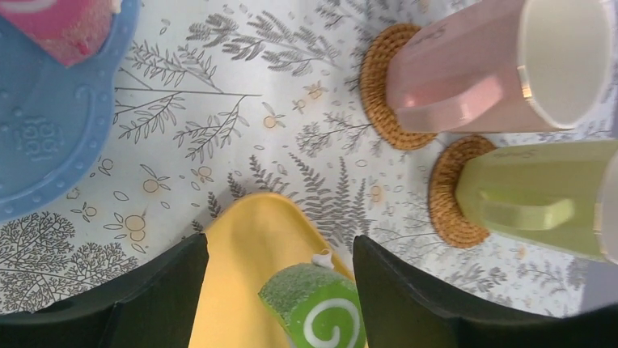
What lateral offset do the fingertips have to make up to be aligned with the light-blue stand at (30, 137) (centimetres)? Answer in a sentence.
The left-right offset of the light-blue stand at (30, 137) with respect to the end effector is 12.8 cm to the left.

In gripper-forward terms, how far away is the pink mug at (492, 64) from the tips (centimetres)? Answer in a sentence.
The fingertips would draw level with the pink mug at (492, 64) after a forward move of 7.9 cm.

What is the separation between the fingertips and the pink pastry at (61, 24) (centimetres)? Answer in a sentence.
The straight-line distance between the gripper tips and the pink pastry at (61, 24) is 13.0 cm.

gripper to the roll at (321, 320): go left or go right? Answer in a sentence.
The roll at (321, 320) lies to the gripper's right.

I need to line up with the pink mug at (492, 64). How far sideways (centimetres)? Answer in a sentence.
Measured sideways from the fingers, the position of the pink mug at (492, 64) is 10.5 cm to the right.

How far does the hand need to go straight ahead to be even with the light-blue stand at (30, 137) (centimetres)? Answer in a sentence.
To be level with the light-blue stand at (30, 137), the gripper must still advance 5.4 cm.

